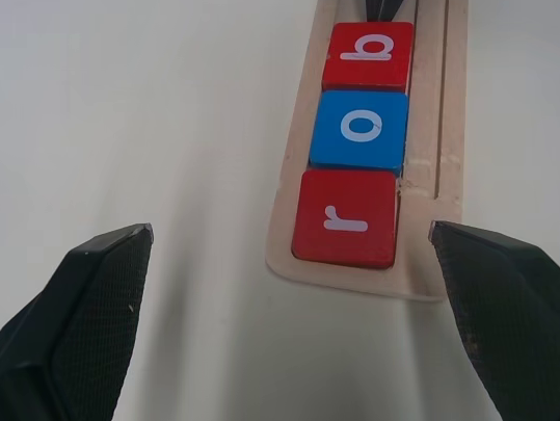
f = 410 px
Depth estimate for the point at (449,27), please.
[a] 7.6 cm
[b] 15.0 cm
[b] 15.0 cm
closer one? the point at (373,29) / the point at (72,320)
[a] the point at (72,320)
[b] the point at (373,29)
[a] the point at (72,320)
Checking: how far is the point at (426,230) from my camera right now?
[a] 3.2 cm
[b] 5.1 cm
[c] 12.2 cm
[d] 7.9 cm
[c] 12.2 cm
